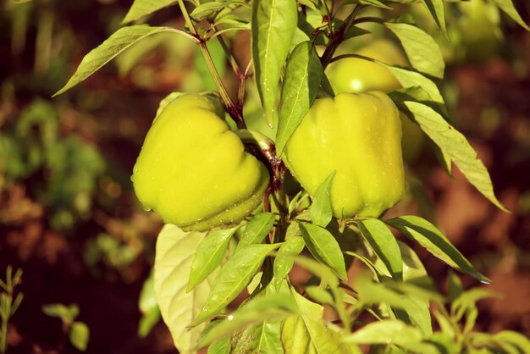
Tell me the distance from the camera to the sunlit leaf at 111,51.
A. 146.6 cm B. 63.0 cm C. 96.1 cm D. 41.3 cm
B. 63.0 cm

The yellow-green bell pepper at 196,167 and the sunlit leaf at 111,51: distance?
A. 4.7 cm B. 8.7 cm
B. 8.7 cm

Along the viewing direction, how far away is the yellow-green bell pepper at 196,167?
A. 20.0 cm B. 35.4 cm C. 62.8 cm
C. 62.8 cm

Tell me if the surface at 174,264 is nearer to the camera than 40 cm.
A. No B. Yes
A. No

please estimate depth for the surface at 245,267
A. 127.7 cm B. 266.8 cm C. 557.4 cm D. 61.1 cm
D. 61.1 cm

